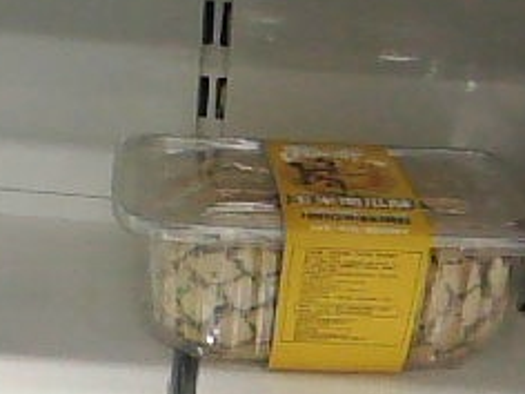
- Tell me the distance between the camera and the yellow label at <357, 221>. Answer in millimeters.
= 545
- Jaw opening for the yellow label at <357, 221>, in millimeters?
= 73
